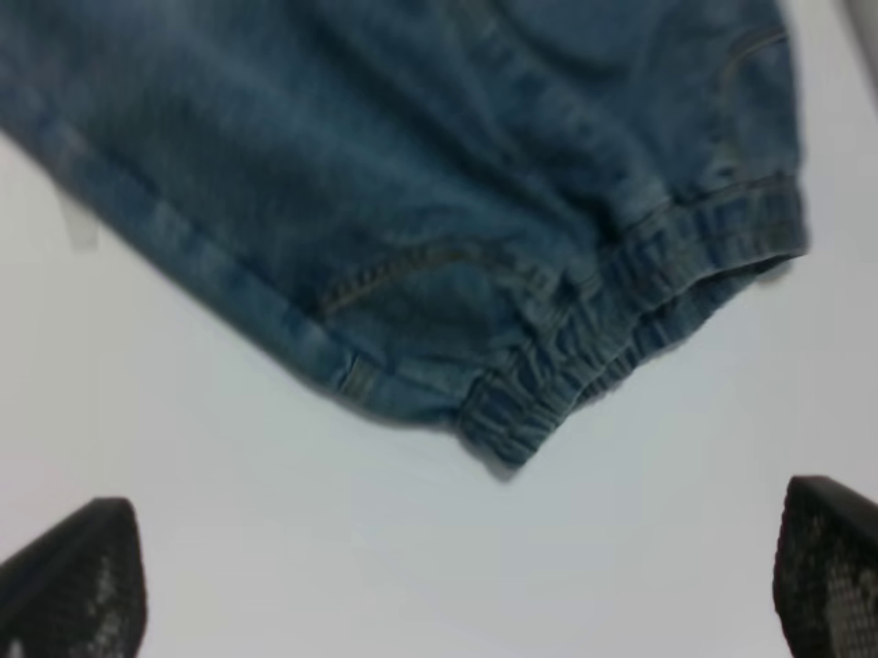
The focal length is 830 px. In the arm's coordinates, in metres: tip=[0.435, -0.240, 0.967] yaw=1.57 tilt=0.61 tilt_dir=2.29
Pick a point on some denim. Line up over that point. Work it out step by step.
Denim: at (464, 206)
Where the gripper would land: (150, 402)
Gap right in the picture: about 0.117 m
Gap up in the picture: about 0.079 m
Picture right, in the arm's axes = (cos(yaw), sin(yaw)) = (cos(1.57), sin(1.57)) = (0.001, 1.000)
Picture up, in the arm's axes = (-sin(yaw), cos(yaw)) = (-1.000, 0.001)
Move = gap right * picture right + gap up * picture up = 0.117 * (0.001, 1.000) + 0.079 * (-1.000, 0.001) = (-0.079, 0.117) m
Target = tip + move = (0.435, -0.240) + (-0.079, 0.117) = (0.356, -0.123) m
Length of the move = sqrt((-0.079)^2 + 0.117^2) = 0.141 m
Lined up to begin with (within 0.02 m)? 0.141 >= 0.02, so no
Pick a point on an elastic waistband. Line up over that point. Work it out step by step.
Elastic waistband: at (690, 257)
Where the gripper would land: (150, 402)
Gap right in the picture: about 0.251 m
Gap up in the picture: about 0.065 m
Picture right, in the arm's axes = (cos(yaw), sin(yaw)) = (cos(1.57), sin(1.57)) = (0.001, 1.000)
Picture up, in the arm's axes = (-sin(yaw), cos(yaw)) = (-1.000, 0.001)
Move = gap right * picture right + gap up * picture up = 0.251 * (0.001, 1.000) + 0.065 * (-1.000, 0.001) = (-0.065, 0.251) m
Target = tip + move = (0.435, -0.240) + (-0.065, 0.251) = (0.370, 0.011) m
Length of the move = sqrt((-0.065)^2 + 0.251^2) = 0.259 m
Lined up to begin with (within 0.02 m)? 0.259 >= 0.02, so no
